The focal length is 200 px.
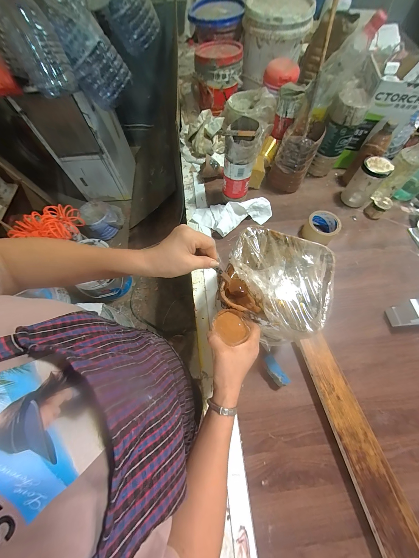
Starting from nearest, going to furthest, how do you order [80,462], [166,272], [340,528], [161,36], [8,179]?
[80,462]
[166,272]
[340,528]
[161,36]
[8,179]

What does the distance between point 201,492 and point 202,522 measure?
0.081 ft

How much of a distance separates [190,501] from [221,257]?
50.9 cm

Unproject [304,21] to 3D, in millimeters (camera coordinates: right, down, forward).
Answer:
(346, -939, 714)

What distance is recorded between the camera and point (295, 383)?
47.3 centimetres

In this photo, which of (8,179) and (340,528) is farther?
(8,179)

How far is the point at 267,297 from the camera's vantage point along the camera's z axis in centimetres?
32.8

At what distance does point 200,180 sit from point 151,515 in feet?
2.70

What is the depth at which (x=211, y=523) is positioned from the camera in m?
0.24

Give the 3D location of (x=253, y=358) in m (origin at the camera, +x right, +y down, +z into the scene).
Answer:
(0.074, 0.133, 0.328)

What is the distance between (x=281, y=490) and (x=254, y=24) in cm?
140.8

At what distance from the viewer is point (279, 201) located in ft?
2.33

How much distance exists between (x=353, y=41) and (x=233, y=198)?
467 millimetres

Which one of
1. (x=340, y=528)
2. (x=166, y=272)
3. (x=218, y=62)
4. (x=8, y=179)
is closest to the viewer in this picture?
(x=166, y=272)

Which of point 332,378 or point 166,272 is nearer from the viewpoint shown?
point 166,272

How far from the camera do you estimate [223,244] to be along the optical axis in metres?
0.64

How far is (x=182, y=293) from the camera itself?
1.47 metres

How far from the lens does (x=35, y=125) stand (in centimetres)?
130.7

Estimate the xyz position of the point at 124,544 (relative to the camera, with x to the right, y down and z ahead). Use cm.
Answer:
(-6.5, 20.4, 15.0)

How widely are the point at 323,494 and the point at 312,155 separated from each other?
85.7 centimetres

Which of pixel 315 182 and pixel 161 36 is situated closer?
pixel 315 182

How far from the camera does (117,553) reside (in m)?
0.14

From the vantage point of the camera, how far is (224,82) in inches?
30.71
